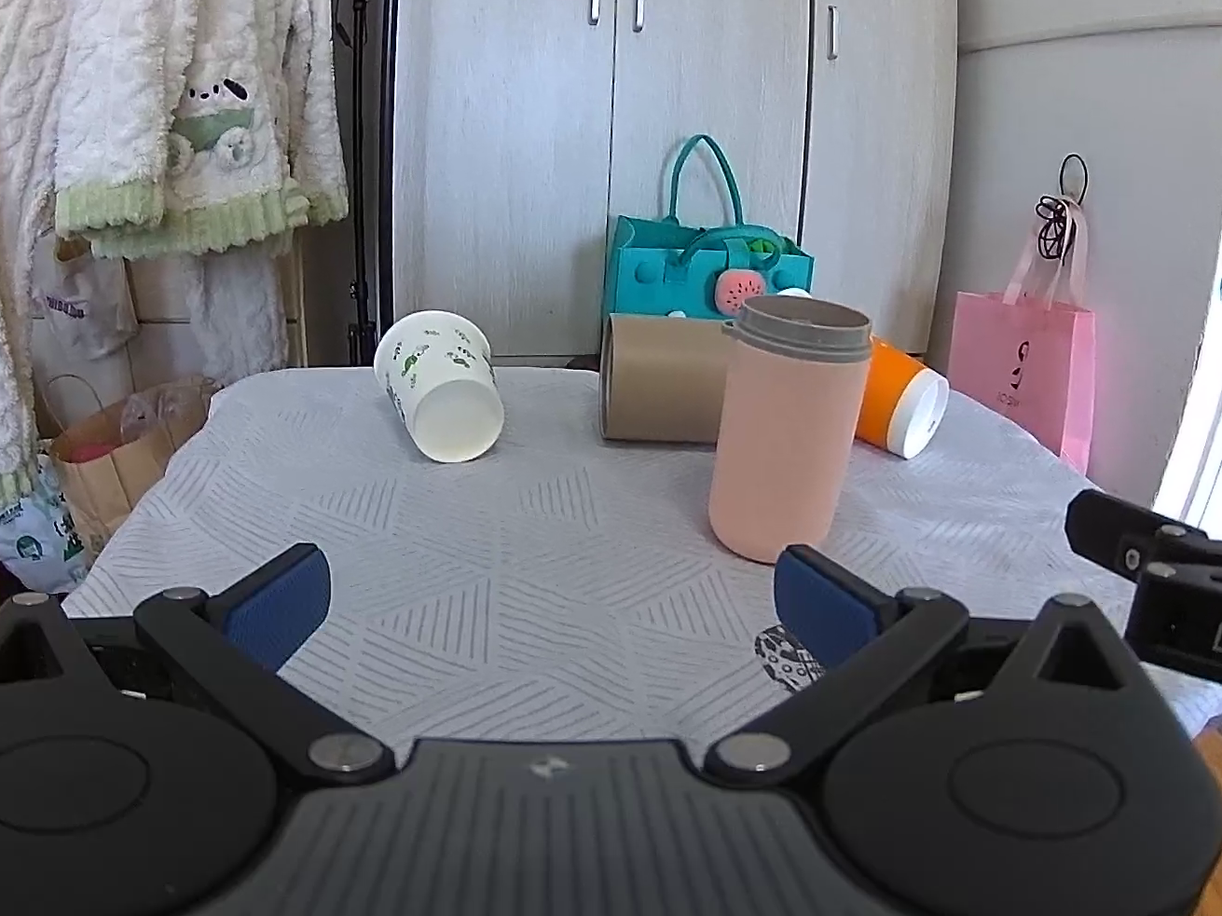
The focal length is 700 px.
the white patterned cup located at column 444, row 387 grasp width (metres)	0.06
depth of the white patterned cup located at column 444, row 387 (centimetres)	36
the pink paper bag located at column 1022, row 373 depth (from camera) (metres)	0.90
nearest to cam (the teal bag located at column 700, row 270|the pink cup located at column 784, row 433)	pink cup
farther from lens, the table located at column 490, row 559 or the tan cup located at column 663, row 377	tan cup
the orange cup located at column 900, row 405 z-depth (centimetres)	39
